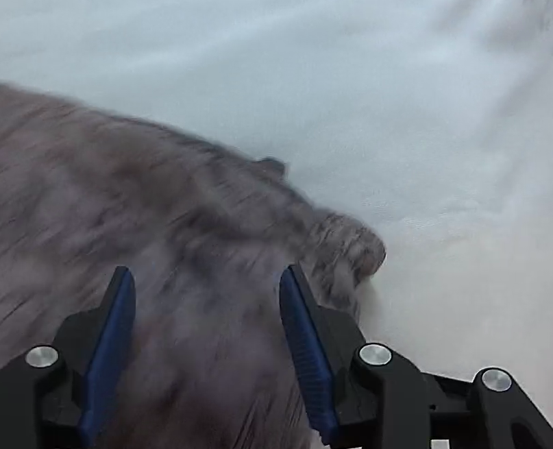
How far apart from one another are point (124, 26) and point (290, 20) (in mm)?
124

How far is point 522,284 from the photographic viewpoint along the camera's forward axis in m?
0.19

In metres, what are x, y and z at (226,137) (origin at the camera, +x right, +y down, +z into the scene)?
(-0.027, -0.048, 0.229)

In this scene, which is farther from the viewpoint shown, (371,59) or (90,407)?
(371,59)

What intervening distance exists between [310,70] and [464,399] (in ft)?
0.70

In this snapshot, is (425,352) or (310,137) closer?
(425,352)

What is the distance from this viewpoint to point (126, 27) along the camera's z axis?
274 millimetres

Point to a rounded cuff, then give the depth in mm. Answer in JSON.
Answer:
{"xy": [351, 243], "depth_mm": 177}

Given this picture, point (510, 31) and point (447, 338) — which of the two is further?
point (510, 31)

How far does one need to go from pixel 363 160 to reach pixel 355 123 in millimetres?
24

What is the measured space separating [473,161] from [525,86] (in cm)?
8.0

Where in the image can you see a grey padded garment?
(70,195)

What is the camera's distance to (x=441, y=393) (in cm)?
8.0

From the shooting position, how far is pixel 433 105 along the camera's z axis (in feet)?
0.76

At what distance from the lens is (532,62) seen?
243mm

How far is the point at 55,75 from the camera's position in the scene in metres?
0.26

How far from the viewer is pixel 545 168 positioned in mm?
214

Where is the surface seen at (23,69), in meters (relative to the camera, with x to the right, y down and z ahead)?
(-0.192, -0.116, 0.267)

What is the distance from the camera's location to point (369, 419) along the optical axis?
0.07m
